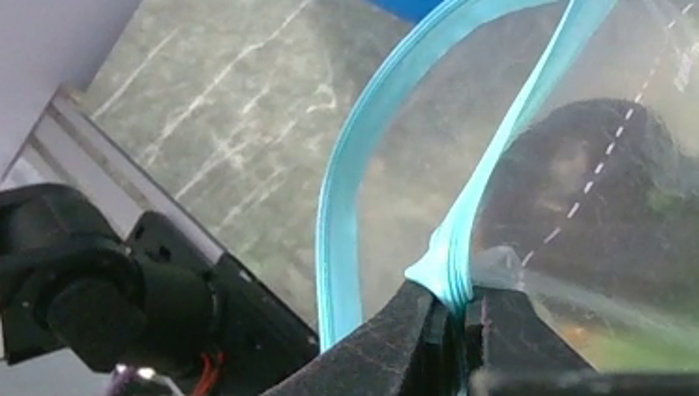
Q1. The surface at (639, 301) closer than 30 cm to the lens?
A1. Yes.

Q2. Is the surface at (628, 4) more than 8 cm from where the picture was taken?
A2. Yes.

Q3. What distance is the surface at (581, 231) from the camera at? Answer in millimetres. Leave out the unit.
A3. 147

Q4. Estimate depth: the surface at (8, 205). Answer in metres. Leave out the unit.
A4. 0.451

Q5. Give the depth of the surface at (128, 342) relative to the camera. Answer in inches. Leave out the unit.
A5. 18.5

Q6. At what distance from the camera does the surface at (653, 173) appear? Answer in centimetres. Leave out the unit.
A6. 16.0

